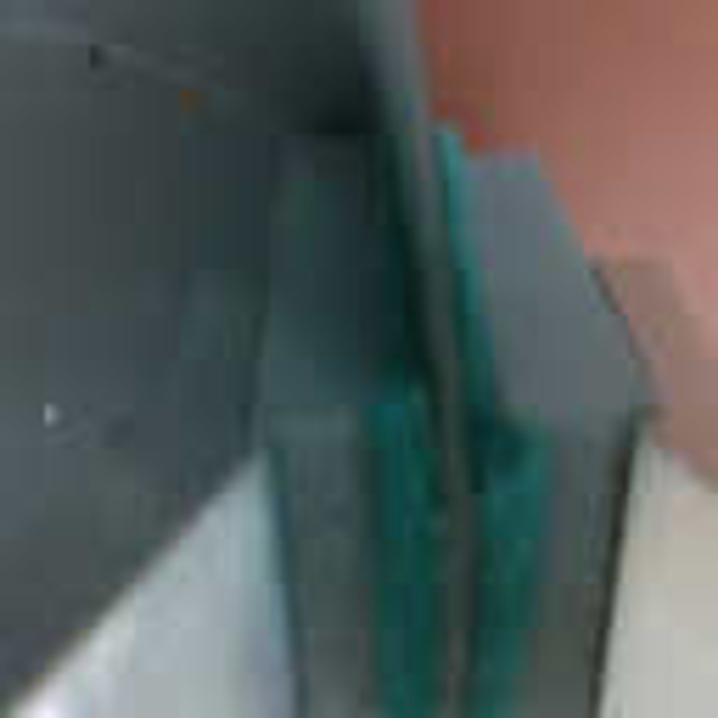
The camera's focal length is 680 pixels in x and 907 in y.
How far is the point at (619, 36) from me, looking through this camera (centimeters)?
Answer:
Around 12.1 cm.
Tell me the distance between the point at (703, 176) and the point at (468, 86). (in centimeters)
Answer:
Around 4.9 cm.
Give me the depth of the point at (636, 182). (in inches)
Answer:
Around 5.2 in.
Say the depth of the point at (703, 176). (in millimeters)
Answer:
Around 132 mm.
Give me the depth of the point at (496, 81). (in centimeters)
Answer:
Around 12.2 cm.
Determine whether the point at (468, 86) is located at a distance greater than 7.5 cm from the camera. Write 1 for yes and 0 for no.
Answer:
1
